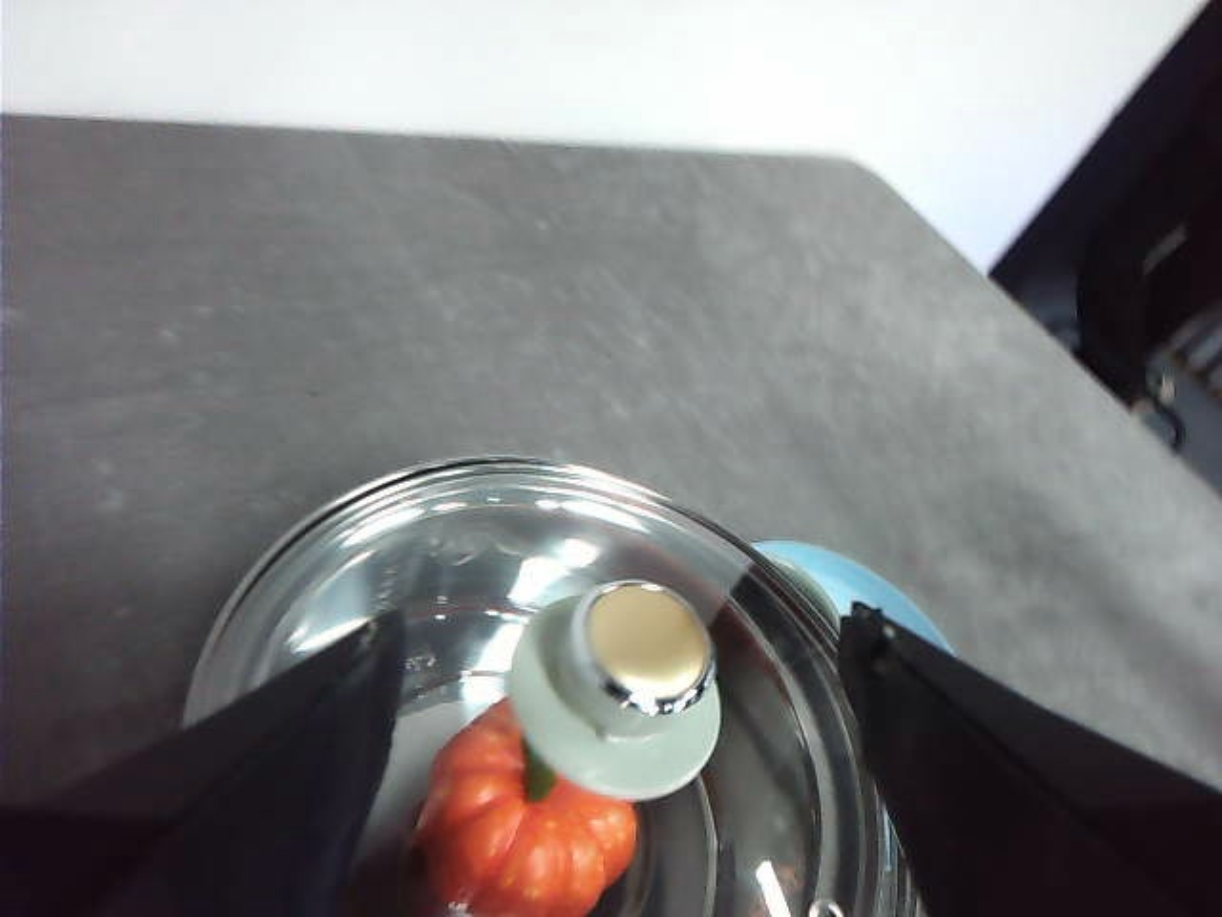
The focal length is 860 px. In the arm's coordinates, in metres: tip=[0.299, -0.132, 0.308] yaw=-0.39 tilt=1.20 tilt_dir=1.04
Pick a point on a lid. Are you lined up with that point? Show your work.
Lid: pixel (575, 648)
Where the gripper would land, going straight down: below the picture
Gap right in the picture: about 0.020 m
Gap up in the picture: about 0.065 m
Picture right, in the arm's axes = (cos(yaw), sin(yaw)) = (cos(-0.39), sin(-0.39)) = (0.925, -0.380)
Picture up, in the arm's axes = (-sin(yaw), cos(yaw)) = (0.380, 0.925)
Move = gap right * picture right + gap up * picture up = 0.020 * (0.925, -0.380) + 0.065 * (0.380, 0.925) = (0.043, 0.053) m
New position = tip + move = (0.299, -0.132) + (0.043, 0.053) = (0.342, -0.079) m
Distance to move = sqrt(0.043^2 + 0.053^2) = 0.068 m
Lined up (within 0.02 m)? 0.068 >= 0.02, so no
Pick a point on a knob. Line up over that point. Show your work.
Knob: pixel (623, 688)
Where the gripper would land, going straight down: below the picture
Gap right in the picture: about 0.033 m
Gap up in the picture: about 0.054 m
Picture right, in the arm's axes = (cos(yaw), sin(yaw)) = (cos(-0.39), sin(-0.39)) = (0.925, -0.380)
Picture up, in the arm's axes = (-sin(yaw), cos(yaw)) = (0.380, 0.925)
Move = gap right * picture right + gap up * picture up = 0.033 * (0.925, -0.380) + 0.054 * (0.380, 0.925) = (0.051, 0.037) m
New position = tip + move = (0.299, -0.132) + (0.051, 0.037) = (0.350, -0.095) m
Distance to move = sqrt(0.051^2 + 0.037^2) = 0.063 m
Lined up to begin with (within 0.02 m)? 0.063 >= 0.02, so no
